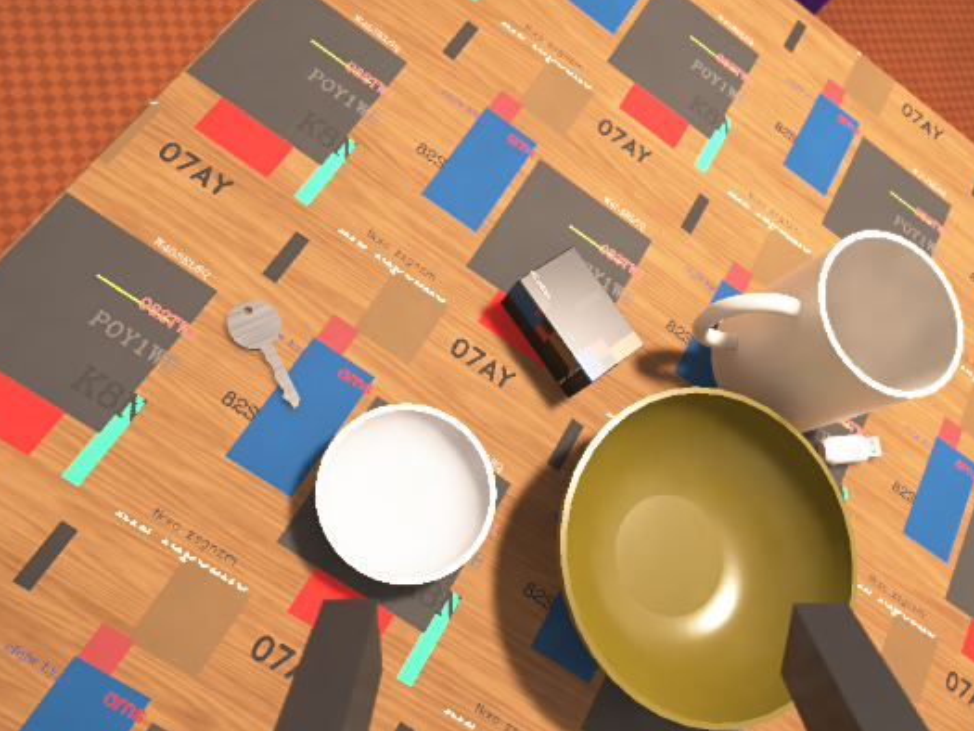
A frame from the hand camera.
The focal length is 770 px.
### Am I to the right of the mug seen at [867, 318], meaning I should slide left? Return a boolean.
False

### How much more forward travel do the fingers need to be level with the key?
24.3 centimetres.

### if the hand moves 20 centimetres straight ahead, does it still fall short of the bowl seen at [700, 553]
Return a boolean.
True

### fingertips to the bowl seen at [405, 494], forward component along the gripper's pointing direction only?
21.6 centimetres.

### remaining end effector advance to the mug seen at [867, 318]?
31.3 centimetres.

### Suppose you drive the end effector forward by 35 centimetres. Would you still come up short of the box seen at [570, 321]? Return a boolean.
False

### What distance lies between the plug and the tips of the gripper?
36.6 centimetres.

